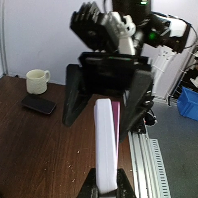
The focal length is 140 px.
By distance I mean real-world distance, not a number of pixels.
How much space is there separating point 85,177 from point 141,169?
189 millimetres

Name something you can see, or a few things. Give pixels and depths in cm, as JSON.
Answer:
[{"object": "phone", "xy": [38, 104], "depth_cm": 54.7}, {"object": "mug", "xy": [37, 81], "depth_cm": 57.0}]

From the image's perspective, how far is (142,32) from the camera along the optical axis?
22.5 cm

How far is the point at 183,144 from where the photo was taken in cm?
52.7

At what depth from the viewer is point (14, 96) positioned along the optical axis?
0.570 meters

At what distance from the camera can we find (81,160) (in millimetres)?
406

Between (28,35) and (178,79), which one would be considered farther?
(178,79)

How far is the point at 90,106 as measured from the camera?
620mm

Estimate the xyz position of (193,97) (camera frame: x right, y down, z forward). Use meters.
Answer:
(0.609, -0.016, 0.757)

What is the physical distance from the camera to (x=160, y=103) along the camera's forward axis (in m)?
0.756

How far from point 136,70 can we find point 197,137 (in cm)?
67.1

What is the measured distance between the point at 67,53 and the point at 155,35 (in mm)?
519

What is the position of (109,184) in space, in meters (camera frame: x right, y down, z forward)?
(0.006, 0.047, 0.067)

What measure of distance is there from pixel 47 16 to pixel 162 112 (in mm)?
757

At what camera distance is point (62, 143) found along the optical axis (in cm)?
44.1

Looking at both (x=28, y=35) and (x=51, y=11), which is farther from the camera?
(x=28, y=35)

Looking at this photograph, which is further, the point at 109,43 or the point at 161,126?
the point at 161,126

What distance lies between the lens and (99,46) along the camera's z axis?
0.500 feet
